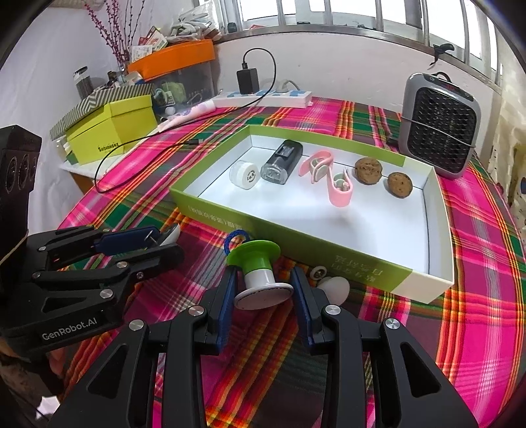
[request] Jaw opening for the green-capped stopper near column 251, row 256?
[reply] Roughly 1.6 centimetres.
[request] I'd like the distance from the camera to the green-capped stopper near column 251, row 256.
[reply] It's roughly 11.2 centimetres from the lens.
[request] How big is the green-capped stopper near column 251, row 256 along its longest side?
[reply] It's 3.2 centimetres long.
